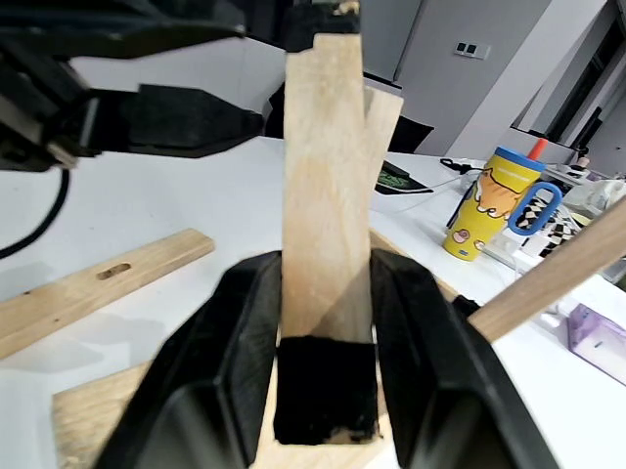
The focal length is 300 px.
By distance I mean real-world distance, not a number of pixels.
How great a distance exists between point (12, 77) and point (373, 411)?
168 millimetres

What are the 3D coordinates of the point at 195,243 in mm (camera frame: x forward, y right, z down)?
(340, -142, -4)

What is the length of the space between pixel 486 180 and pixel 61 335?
594 millimetres

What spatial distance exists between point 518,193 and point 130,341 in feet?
1.88

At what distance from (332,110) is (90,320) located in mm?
266

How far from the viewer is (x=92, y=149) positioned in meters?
0.13

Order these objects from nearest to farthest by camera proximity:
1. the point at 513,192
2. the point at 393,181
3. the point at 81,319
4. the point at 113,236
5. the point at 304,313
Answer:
the point at 304,313 < the point at 81,319 < the point at 113,236 < the point at 513,192 < the point at 393,181

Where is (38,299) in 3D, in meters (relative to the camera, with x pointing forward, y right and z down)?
(0.231, -0.219, 0.041)

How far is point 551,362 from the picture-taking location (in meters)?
0.39

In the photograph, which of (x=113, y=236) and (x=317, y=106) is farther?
(x=113, y=236)

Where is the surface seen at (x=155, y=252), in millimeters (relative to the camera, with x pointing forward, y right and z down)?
(309, -171, 5)

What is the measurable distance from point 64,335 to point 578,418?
50.1 cm

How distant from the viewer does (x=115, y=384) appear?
7.57 inches

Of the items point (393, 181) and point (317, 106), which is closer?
point (317, 106)

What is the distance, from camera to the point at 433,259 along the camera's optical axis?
1.767 feet

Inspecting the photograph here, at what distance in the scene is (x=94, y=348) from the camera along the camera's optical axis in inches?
9.02

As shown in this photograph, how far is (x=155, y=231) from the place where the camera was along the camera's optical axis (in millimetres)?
364

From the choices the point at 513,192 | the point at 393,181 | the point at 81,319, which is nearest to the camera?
the point at 81,319

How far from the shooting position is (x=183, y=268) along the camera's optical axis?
327mm

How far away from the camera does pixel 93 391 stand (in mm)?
185

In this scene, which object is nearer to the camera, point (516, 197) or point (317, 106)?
point (317, 106)

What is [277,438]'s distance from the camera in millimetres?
81

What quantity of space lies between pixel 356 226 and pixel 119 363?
0.758ft
